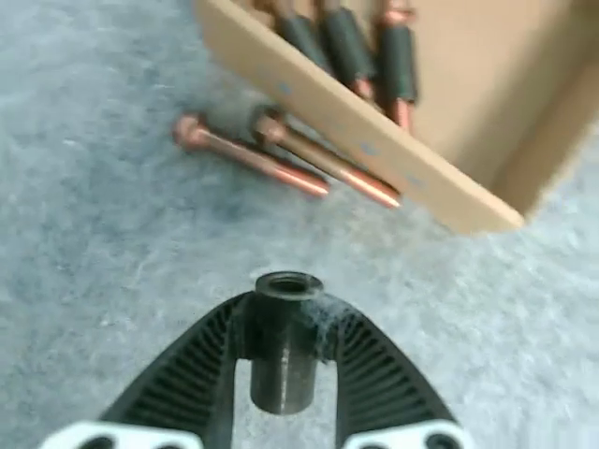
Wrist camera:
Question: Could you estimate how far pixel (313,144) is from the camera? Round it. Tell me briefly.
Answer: About 19 centimeters.

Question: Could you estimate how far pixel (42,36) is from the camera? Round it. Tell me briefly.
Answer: About 20 centimeters.

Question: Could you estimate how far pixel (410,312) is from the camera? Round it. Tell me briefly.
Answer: About 20 centimeters.

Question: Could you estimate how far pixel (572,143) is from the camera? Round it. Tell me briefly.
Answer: About 16 centimeters.

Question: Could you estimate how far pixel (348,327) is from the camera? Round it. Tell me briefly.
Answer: About 11 centimeters.

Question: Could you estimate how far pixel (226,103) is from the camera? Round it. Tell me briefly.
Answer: About 20 centimeters.

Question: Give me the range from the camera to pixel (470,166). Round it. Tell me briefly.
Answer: 20 centimeters or so.

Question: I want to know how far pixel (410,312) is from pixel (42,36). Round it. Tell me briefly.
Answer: approx 22 centimeters

